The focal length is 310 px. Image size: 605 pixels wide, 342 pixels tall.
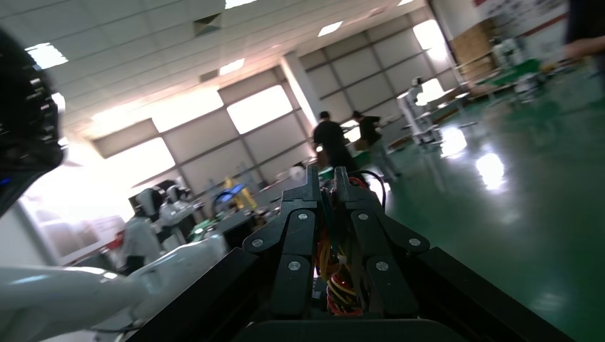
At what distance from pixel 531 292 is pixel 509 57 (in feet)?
26.621

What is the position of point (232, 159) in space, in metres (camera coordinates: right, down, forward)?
(-1.737, -0.347, 7.412)

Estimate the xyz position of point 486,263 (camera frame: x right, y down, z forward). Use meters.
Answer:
(1.354, 0.668, 2.300)

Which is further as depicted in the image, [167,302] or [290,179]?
[290,179]

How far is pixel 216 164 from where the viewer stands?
7.309 m

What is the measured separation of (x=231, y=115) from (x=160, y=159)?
6.266 ft

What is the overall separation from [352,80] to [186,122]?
4.381m

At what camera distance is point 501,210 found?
2.913 m

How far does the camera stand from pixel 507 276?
2.076 metres

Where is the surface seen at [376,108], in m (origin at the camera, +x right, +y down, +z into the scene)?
(1.943, -1.782, 8.496)

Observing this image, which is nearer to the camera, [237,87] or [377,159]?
[377,159]

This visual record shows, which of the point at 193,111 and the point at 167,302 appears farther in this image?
the point at 193,111

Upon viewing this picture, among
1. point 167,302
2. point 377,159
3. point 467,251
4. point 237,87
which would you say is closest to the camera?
point 167,302

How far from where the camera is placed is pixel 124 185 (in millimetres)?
6743

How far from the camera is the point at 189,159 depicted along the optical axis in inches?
281.43

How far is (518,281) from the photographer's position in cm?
198.5

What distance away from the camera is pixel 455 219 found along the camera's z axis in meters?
3.196

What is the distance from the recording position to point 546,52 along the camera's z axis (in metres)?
7.401

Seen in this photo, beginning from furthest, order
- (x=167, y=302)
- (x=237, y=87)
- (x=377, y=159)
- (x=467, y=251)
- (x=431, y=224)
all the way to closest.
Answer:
(x=237, y=87), (x=377, y=159), (x=431, y=224), (x=467, y=251), (x=167, y=302)

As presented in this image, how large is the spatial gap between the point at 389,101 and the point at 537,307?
7471mm

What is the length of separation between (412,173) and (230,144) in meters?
4.173

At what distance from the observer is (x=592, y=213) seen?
88.95 inches

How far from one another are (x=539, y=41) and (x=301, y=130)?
6.155m
